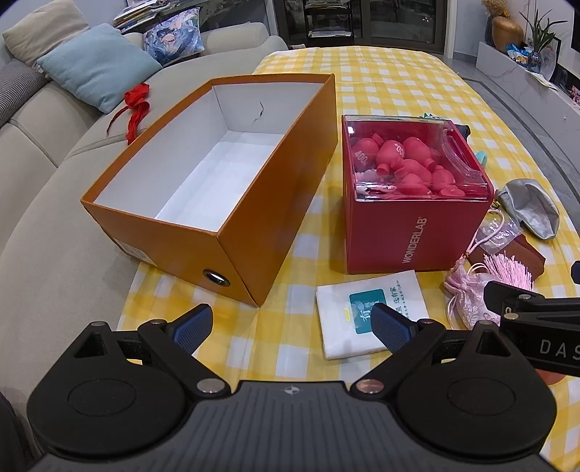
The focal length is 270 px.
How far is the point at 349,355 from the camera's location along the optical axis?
0.217m

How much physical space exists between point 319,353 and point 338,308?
0.044 m

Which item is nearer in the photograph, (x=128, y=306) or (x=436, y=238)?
(x=436, y=238)

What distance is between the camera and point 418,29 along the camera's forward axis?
6.171 ft

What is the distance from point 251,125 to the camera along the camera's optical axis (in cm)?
44.0

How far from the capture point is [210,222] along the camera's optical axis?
0.339 m

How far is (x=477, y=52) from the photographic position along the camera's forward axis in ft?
5.637

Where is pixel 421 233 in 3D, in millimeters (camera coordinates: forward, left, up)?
(210, -108, 8)

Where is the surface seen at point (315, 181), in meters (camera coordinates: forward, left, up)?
(0.335, -0.030, 0.078)

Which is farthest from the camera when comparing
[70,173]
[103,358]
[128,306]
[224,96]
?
[70,173]

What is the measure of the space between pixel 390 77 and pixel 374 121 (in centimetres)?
46.7

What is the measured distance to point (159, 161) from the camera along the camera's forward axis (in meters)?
0.339

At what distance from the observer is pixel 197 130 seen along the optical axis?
0.395m

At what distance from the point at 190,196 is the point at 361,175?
0.251 metres

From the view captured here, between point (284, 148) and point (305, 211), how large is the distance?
0.104m

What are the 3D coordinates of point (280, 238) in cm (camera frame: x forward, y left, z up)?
(26.5, 1.2, 0.5)

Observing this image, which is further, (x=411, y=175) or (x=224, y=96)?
(x=224, y=96)

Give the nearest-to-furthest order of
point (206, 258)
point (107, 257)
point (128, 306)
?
point (206, 258), point (128, 306), point (107, 257)

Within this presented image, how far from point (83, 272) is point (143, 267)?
0.123 meters

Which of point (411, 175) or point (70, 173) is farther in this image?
point (70, 173)

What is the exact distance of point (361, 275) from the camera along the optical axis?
269 mm

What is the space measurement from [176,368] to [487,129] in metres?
0.609

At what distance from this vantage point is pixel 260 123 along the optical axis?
42.9 cm
